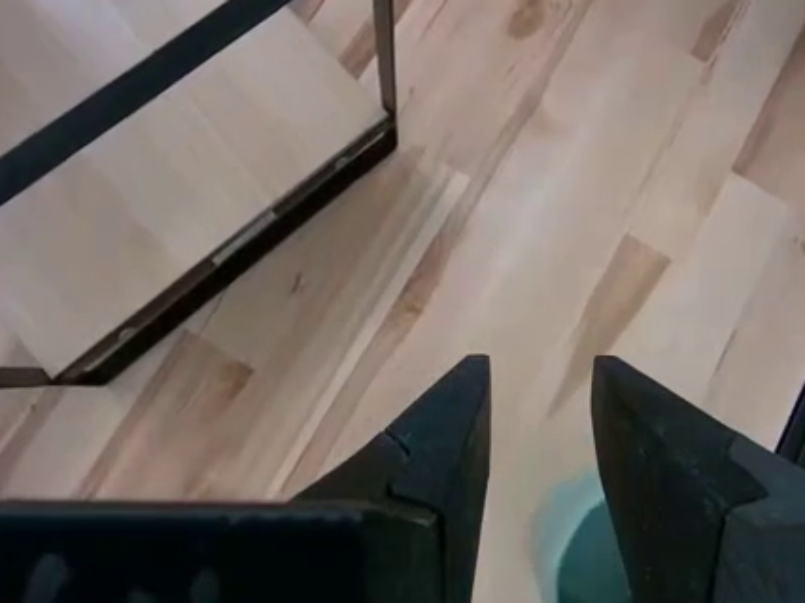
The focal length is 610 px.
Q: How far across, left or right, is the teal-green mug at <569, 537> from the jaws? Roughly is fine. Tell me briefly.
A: For the teal-green mug at <569, 537>: 19 mm to the right.
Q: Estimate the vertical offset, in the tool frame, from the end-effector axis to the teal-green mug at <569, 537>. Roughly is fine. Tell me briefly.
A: Move 120 mm down.
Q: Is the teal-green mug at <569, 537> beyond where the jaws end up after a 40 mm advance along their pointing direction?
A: Yep.
